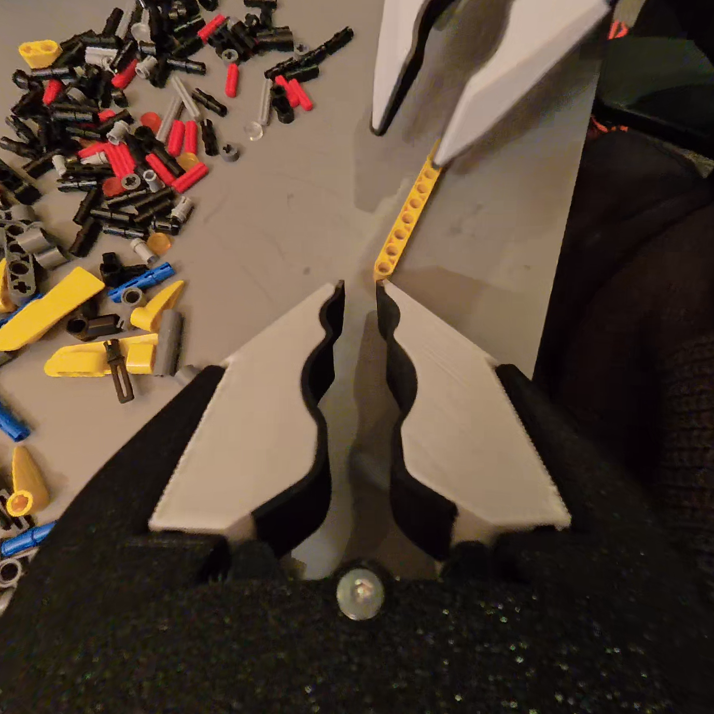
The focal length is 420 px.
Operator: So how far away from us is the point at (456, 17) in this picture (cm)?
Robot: ~20.0 centimeters
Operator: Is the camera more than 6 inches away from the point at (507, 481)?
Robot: nope
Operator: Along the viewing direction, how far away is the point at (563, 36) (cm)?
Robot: ~11.8 centimeters
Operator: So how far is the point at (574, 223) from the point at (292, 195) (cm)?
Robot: ~17.9 centimeters
